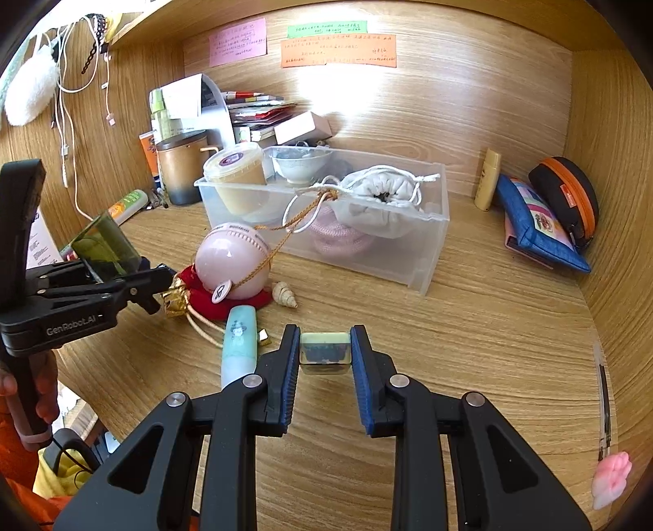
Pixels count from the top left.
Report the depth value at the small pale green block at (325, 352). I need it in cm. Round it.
The depth is 11 cm.

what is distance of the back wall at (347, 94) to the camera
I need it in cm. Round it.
Its depth is about 36 cm.

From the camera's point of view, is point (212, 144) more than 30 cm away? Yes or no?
Yes

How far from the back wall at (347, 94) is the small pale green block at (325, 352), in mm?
Around 420 mm.

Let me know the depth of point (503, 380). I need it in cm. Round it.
Roughly 14 cm from the viewpoint.

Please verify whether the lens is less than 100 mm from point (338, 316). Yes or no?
No

